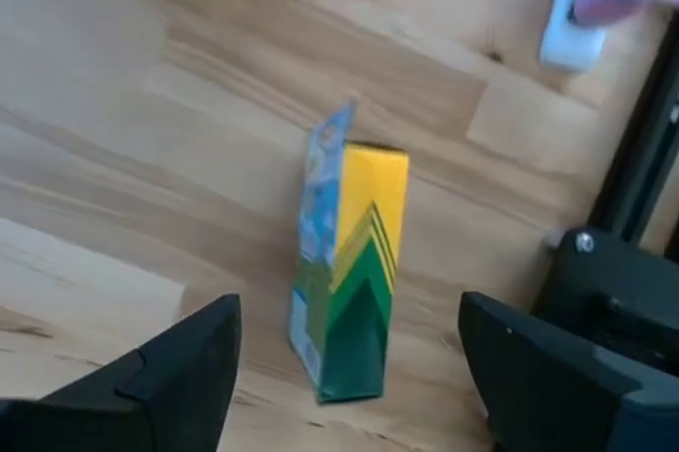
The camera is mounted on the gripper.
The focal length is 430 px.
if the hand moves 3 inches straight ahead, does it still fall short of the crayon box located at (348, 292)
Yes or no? no
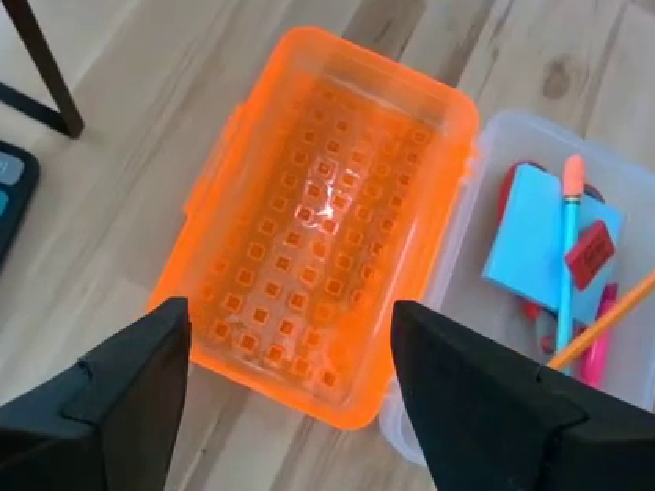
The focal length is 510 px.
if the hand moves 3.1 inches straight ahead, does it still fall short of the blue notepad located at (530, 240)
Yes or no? yes
